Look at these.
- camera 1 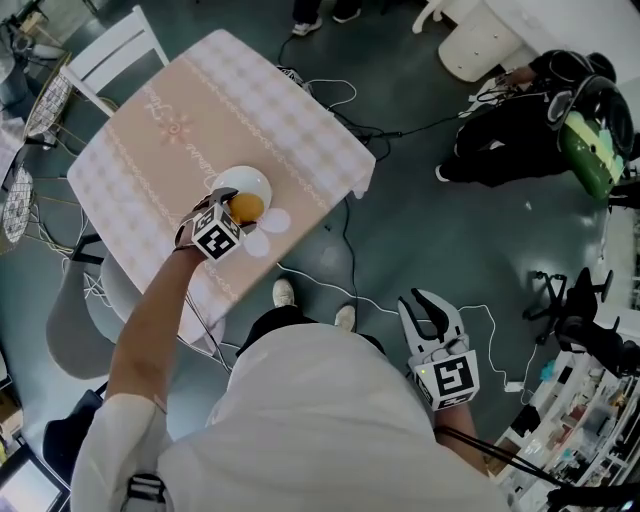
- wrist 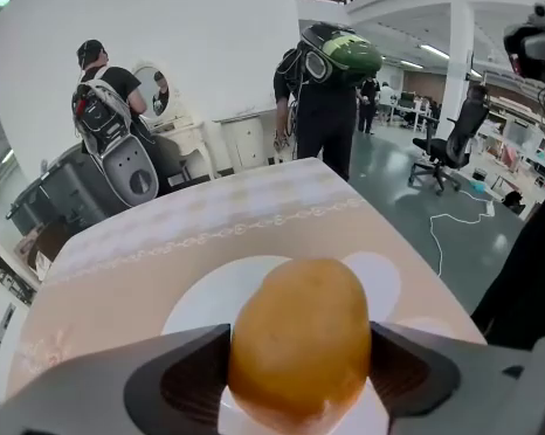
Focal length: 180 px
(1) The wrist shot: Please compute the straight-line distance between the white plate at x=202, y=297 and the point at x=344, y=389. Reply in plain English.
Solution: From the white plate at x=202, y=297 to the point at x=344, y=389 it is 12.7 cm.
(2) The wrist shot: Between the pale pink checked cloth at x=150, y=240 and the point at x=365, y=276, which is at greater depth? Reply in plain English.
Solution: Comparing the point at x=365, y=276 and the pale pink checked cloth at x=150, y=240, the more distant object is the pale pink checked cloth at x=150, y=240.
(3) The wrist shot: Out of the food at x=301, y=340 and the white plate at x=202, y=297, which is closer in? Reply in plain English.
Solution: In the comparison between the food at x=301, y=340 and the white plate at x=202, y=297, the closer to the camera is the food.
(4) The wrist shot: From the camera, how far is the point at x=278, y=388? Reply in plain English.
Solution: The range from the camera to the point at x=278, y=388 is 5.8 cm.
